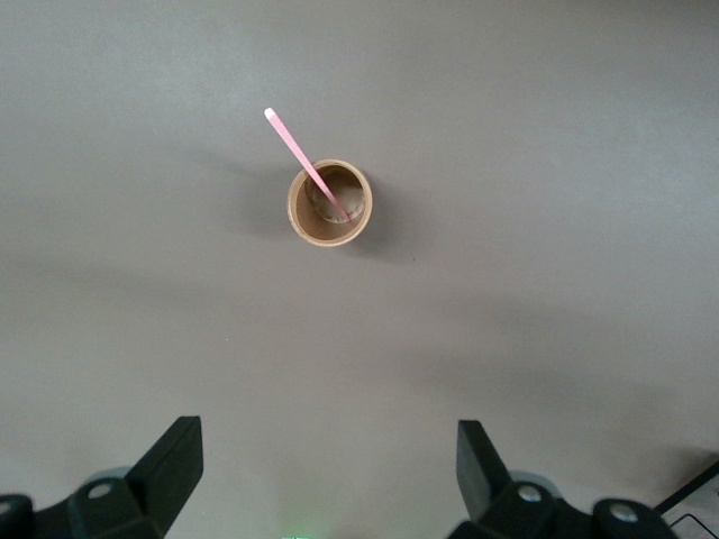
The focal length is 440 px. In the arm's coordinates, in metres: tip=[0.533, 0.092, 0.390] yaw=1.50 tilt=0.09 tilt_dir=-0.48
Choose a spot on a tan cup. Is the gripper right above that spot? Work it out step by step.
Tan cup: at (312, 229)
Spot straight below the gripper: (361, 256)
Error right in the image ≈ -0.049 m
Error up in the image ≈ 0.044 m
Image right, in the arm's axes = (cos(yaw), sin(yaw)) = (cos(1.50), sin(1.50)) = (0.071, 0.997)
Image up, in the arm's axes = (-sin(yaw), cos(yaw)) = (-0.997, 0.071)
Move = error right · image right + error up · image up = -0.049 · (0.071, 0.997) + 0.044 · (-0.997, 0.071) = (-0.047, -0.046) m
New position = tip + move = (0.533, 0.092) + (-0.047, -0.046) = (0.486, 0.046) m
Distance to move = √((-0.047)² + (-0.046)²) = 0.066 m
Lined up (within 0.02 m)? 0.066 ≥ 0.02, so no
